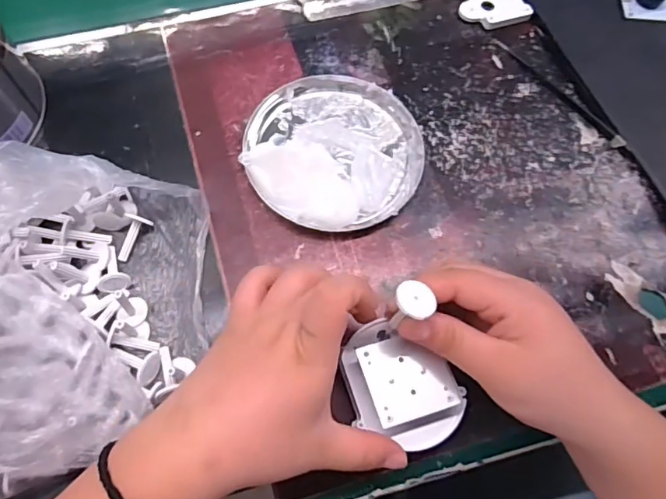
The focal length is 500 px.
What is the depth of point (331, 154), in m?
0.35
